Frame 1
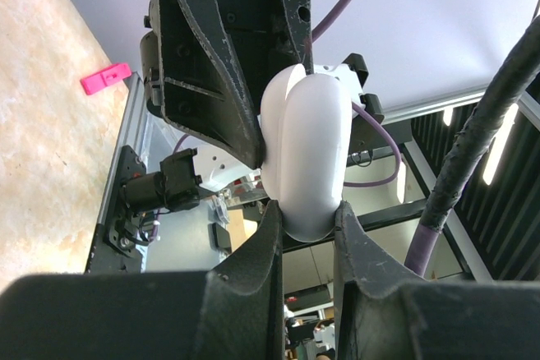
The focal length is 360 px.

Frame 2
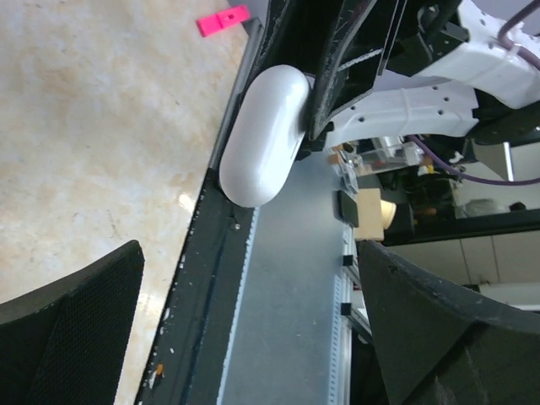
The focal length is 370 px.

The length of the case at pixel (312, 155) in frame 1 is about six centimetres.
